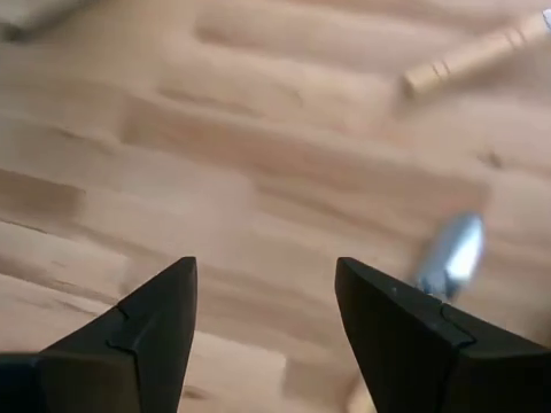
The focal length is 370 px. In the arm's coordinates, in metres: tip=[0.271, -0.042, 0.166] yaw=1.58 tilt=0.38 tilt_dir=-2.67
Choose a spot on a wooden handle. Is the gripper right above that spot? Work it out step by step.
Wooden handle: at (530, 32)
Going straight down, the gripper lands at: (293, 225)
Offset right in the picture ≈ 0.160 m
Offset up in the picture ≈ 0.135 m
Picture right, in the arm's axes = (cos(yaw), sin(yaw)) = (cos(1.58), sin(1.58)) = (-0.009, 1.000)
Picture up, in the arm's axes = (-sin(yaw), cos(yaw)) = (-1.000, -0.009)
Move = offset right × picture right + offset up × picture up = 0.160 × (-0.009, 1.000) + 0.135 × (-1.000, -0.009) = (-0.136, 0.159) m
New position = tip + move = (0.271, -0.042) + (-0.136, 0.159) = (0.135, 0.117) m
Length of the move = √((-0.136)² + 0.159²) = 0.209 m
Lined up (within 0.02 m)? 0.209 ≥ 0.02, so no
